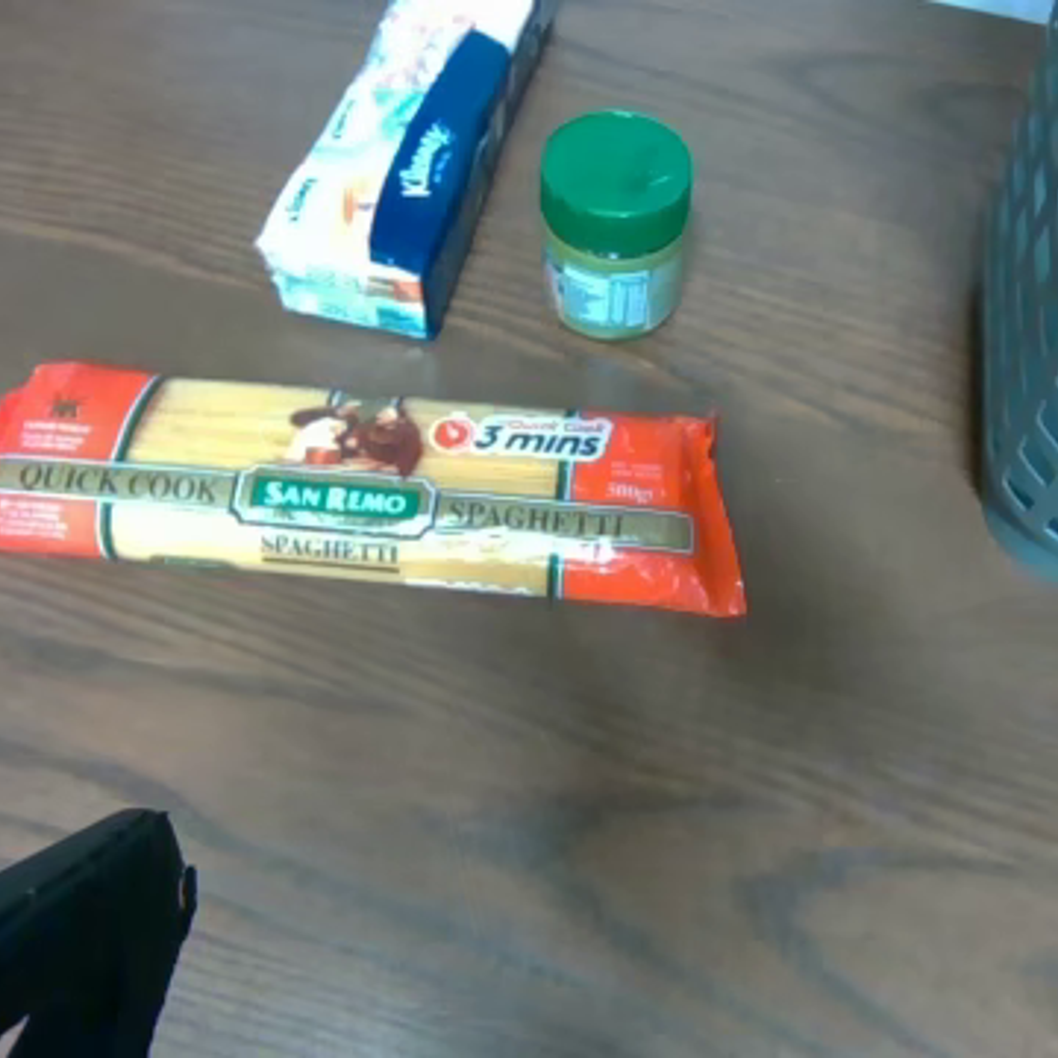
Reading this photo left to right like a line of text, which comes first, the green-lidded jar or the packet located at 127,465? the packet
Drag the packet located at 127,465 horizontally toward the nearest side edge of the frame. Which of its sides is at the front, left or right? left
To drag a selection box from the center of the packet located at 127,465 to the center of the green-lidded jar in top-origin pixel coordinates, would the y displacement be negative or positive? negative
